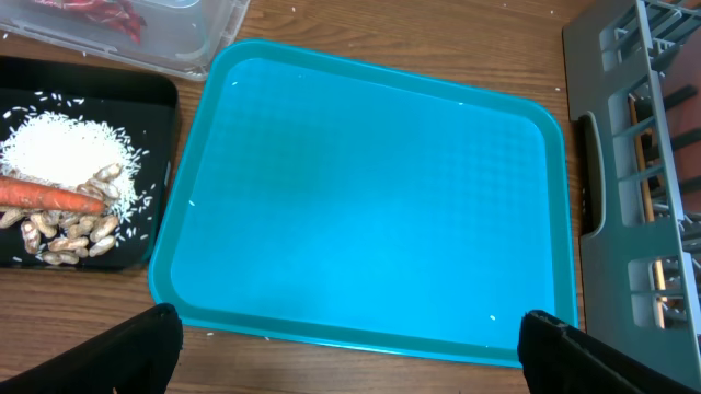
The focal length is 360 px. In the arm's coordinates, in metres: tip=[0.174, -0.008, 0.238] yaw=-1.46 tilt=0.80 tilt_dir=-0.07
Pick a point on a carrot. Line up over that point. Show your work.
Carrot: at (48, 196)
Spot straight below the gripper: (300, 319)
Gap right in the image ≈ -0.216 m
Gap up in the image ≈ 0.095 m
Image right, in the arm's axes = (cos(yaw), sin(yaw)) = (cos(-1.46), sin(-1.46)) = (0.111, -0.994)
Image up, in the arm's axes = (-sin(yaw), cos(yaw)) = (0.994, 0.111)
Move = gap right × image right + gap up × image up = -0.216 × (0.111, -0.994) + 0.095 × (0.994, 0.111) = (0.070, 0.225) m
New position = tip + move = (0.174, -0.008) + (0.070, 0.225) = (0.244, 0.217) m
Length of the move = √(0.070² + 0.225²) = 0.236 m
Lined up before the move (within 0.02 m)? 0.236 ≥ 0.02, so no
